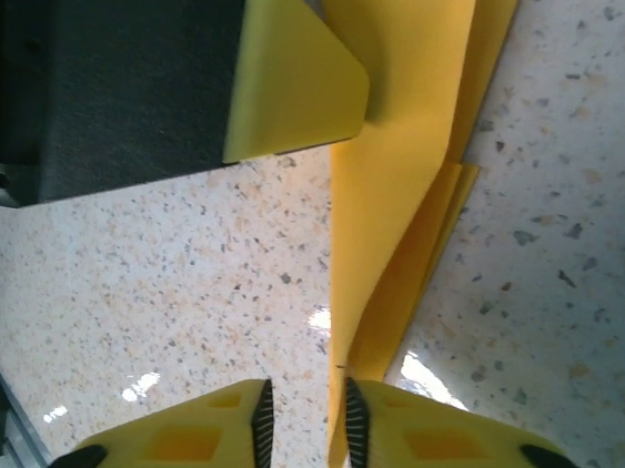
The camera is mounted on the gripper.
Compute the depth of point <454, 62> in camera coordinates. 97 mm or so.
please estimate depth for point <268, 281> Around 144 mm.
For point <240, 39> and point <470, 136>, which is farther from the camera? That's point <470, 136>.
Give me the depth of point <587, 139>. The depth is 89 mm.
